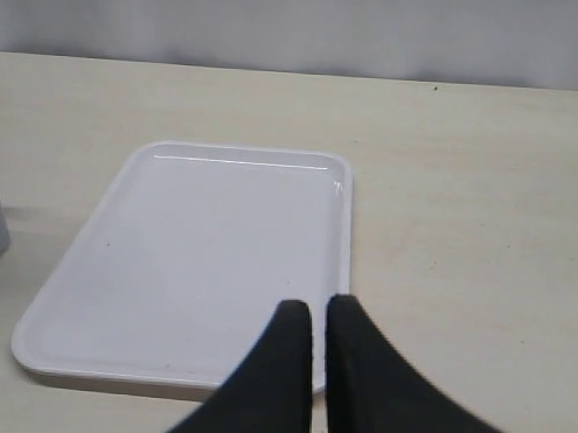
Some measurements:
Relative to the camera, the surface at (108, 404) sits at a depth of 13 in.
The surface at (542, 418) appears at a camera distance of 13 in.
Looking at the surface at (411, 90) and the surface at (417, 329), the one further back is the surface at (411, 90).
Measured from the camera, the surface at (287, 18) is 27 in away.
